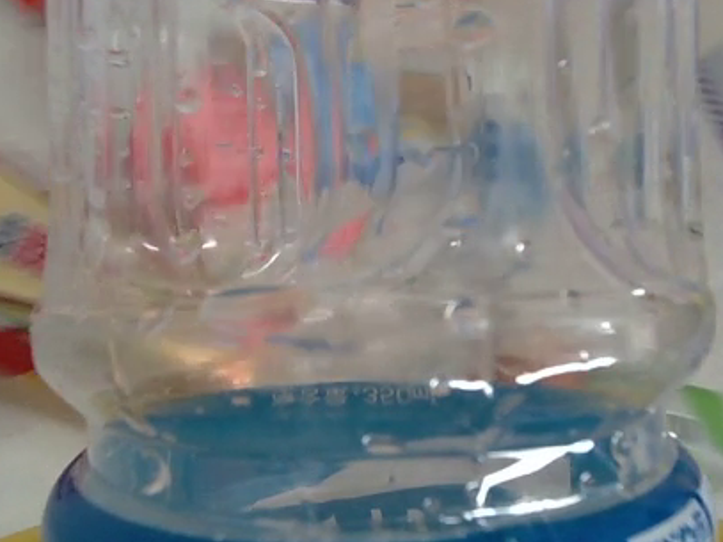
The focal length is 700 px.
In camera coordinates, pixel (4, 109) has a depth of 28.1 centimeters.
Looking through the camera, pixel (22, 350) is about 19.8 centimeters away.
The scene depth at pixel (675, 525) is 6.6 centimeters.
From the lens, pixel (43, 466) is about 23.9 centimeters away.
